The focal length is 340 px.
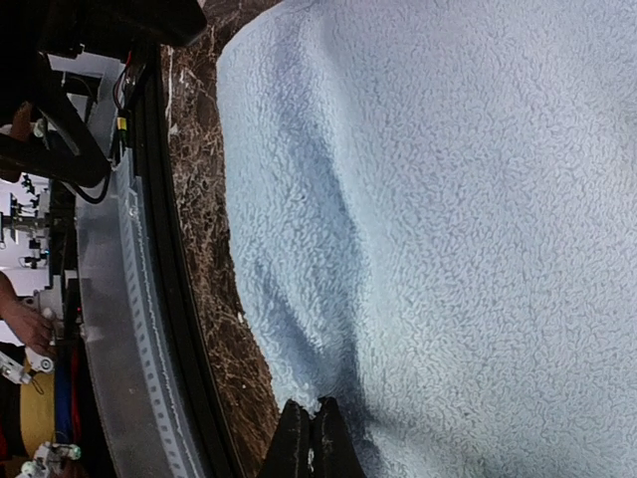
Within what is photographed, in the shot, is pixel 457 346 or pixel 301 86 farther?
pixel 301 86

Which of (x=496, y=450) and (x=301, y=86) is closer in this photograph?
(x=496, y=450)

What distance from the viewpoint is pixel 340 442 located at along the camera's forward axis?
0.069 m

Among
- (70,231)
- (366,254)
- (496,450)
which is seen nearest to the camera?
(496,450)

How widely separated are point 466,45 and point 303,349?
0.091 m

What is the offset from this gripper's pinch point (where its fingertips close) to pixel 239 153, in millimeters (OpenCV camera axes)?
(-22, -78, 6)

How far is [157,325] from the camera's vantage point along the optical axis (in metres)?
0.222

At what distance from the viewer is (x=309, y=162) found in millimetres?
93

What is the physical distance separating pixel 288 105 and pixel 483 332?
8.0cm

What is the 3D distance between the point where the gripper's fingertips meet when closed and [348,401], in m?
0.013

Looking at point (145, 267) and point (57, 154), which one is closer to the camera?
point (57, 154)

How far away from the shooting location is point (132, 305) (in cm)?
26.6

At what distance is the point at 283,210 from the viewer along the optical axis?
9.2 centimetres

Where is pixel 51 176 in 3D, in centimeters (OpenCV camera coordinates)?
(-10.4, -2.5, 10.9)

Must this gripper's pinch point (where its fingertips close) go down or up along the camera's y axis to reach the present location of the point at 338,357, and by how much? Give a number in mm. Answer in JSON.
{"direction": "up", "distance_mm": 20}

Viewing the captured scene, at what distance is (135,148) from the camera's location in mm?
287

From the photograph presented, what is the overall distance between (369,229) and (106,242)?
0.365 meters

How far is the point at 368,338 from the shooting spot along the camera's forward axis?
3.42 inches

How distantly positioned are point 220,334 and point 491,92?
0.155 meters

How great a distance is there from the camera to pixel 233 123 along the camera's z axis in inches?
3.98

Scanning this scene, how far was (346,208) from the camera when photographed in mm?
91

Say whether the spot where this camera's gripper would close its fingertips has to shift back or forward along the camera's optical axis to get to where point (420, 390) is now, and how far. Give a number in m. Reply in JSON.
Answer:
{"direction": "back", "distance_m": 0.017}

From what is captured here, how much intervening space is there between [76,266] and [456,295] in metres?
0.771

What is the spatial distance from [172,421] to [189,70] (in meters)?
0.250

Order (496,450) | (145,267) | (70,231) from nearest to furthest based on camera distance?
1. (496,450)
2. (145,267)
3. (70,231)

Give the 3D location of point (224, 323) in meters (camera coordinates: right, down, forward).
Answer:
(-0.042, 0.041, 0.161)

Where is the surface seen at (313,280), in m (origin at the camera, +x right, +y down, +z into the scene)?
(0.001, 0.011, 0.089)
